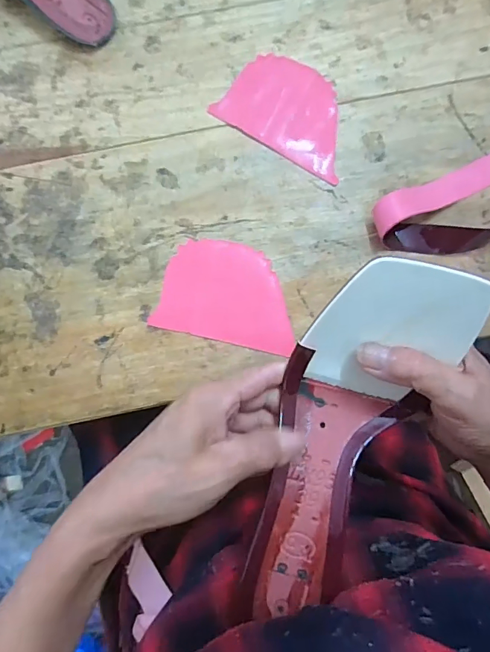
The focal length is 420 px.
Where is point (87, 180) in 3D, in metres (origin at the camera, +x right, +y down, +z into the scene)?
(-0.144, -0.134, 0.388)

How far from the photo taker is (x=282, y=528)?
0.26 m

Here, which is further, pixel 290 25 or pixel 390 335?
pixel 290 25

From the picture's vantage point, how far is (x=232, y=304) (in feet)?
1.23

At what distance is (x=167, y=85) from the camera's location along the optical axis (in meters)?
0.40

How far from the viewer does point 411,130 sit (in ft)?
1.30

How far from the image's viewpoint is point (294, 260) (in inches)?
14.89

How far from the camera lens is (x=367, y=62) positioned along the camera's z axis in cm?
40.6

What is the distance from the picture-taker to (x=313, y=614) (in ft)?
0.66

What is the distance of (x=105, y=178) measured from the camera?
389 millimetres

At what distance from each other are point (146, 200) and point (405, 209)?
0.753ft

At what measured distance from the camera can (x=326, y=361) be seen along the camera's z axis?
263 millimetres

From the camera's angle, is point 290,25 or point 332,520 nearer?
point 332,520

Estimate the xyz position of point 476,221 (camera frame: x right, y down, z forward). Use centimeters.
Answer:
(20.8, -9.4, 38.1)

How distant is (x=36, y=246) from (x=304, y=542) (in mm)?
326

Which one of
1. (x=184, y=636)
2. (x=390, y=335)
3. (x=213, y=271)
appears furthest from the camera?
(x=213, y=271)

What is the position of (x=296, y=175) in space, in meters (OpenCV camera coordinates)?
(0.047, -0.139, 0.389)

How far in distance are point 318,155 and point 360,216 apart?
0.228 feet

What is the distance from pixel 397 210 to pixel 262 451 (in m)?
0.24

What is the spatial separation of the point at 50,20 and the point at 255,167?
9.37 inches

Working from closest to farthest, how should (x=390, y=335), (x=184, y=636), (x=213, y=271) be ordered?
(x=390, y=335), (x=184, y=636), (x=213, y=271)

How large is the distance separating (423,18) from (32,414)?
0.52 metres

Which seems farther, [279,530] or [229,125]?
[229,125]
